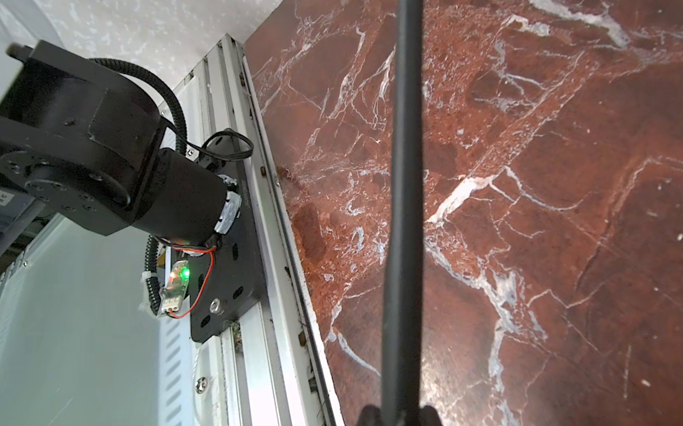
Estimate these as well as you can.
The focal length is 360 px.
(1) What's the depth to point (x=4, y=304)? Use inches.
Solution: 25.8 in.
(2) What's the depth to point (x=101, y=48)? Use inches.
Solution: 21.1 in.
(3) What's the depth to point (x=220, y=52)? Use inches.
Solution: 21.2 in.
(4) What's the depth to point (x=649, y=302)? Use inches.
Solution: 5.0 in.
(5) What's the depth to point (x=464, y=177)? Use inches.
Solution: 8.1 in.
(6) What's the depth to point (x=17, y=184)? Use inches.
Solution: 9.5 in.
